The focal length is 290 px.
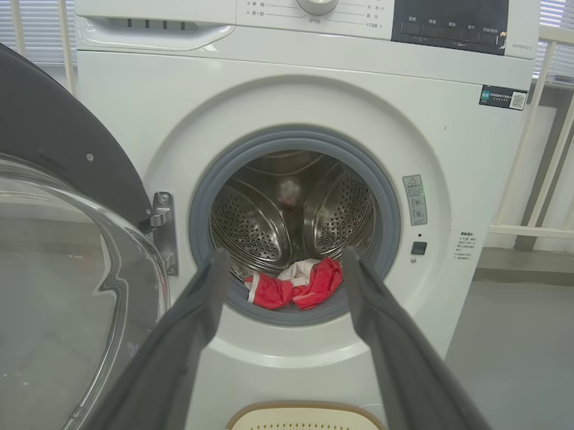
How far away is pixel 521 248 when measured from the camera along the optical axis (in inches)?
57.15

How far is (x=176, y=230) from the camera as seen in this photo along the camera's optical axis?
43.7 cm

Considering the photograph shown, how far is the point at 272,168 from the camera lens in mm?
750

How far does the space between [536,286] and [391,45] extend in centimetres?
142.7

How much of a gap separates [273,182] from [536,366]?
38.13 inches

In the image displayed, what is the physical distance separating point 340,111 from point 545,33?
1.136 m

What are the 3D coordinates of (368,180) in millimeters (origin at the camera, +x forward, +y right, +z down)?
(417, 117, -50)

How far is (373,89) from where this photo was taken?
362 mm

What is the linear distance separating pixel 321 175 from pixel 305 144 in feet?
1.178

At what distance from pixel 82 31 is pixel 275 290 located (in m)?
0.473

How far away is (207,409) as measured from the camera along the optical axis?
21.41 inches

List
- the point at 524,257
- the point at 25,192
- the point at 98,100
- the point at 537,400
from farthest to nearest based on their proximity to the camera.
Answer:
the point at 524,257 > the point at 537,400 > the point at 98,100 > the point at 25,192

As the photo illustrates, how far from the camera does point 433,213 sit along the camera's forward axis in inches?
17.27

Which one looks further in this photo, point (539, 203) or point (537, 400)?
point (539, 203)

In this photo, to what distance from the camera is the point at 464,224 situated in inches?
16.95

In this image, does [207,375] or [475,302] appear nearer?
[207,375]

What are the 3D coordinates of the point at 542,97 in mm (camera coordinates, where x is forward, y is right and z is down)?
(1162, 1067, -490)

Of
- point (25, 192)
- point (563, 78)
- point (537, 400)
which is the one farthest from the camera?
point (563, 78)

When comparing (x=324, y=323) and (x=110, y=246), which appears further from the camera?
(x=324, y=323)

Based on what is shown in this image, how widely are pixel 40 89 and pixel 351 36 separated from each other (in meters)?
0.325

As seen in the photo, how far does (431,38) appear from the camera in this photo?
1.141ft

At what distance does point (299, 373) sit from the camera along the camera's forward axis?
517 mm

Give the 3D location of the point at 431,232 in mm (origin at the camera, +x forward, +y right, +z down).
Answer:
(451, 224, 28)
